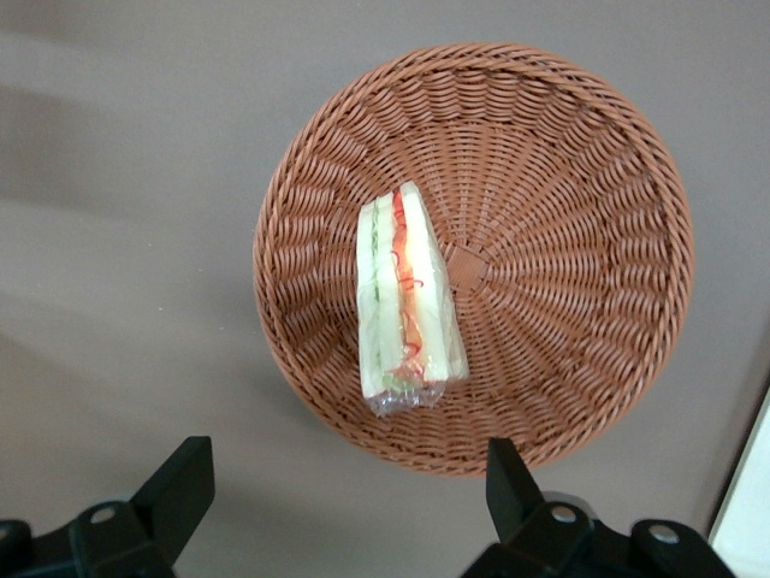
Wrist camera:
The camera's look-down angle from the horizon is 81 degrees.
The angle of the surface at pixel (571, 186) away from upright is 72 degrees.
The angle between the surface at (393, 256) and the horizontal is 42 degrees.
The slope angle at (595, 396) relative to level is 61 degrees.
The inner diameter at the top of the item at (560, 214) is 27cm.
